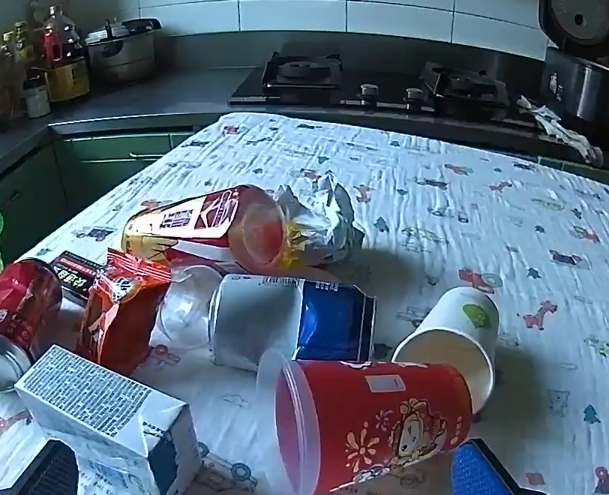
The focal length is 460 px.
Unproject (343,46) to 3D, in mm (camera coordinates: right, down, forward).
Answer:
(132, -631, 1350)

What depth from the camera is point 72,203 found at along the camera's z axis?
1.102m

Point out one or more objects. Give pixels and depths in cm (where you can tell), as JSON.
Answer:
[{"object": "crushed silver-blue can", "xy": [293, 322], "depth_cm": 30.8}, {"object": "tipped red plastic cup", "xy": [365, 427], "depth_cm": 21.7}, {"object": "gas hob", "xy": [382, 85]}, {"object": "paper cup", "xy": [458, 337], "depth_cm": 27.0}]

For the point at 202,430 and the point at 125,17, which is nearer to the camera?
the point at 202,430

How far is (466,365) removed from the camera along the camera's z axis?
268mm

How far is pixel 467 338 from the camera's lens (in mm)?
267

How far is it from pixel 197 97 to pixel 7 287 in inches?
34.15

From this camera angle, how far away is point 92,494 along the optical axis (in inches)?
9.32

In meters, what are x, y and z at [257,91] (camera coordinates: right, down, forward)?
(-0.110, -0.394, 1.107)

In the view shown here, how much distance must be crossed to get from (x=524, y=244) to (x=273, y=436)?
37.1 cm

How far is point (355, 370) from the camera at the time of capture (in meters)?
0.241

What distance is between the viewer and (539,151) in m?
0.940

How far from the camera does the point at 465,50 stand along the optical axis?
4.311 feet

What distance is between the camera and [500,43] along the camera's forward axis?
50.84 inches

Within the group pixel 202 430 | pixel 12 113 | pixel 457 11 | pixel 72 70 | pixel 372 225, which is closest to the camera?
pixel 202 430

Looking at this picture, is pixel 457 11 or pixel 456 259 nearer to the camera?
pixel 456 259

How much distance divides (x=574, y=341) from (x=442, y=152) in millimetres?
438

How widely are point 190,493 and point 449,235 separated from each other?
384mm
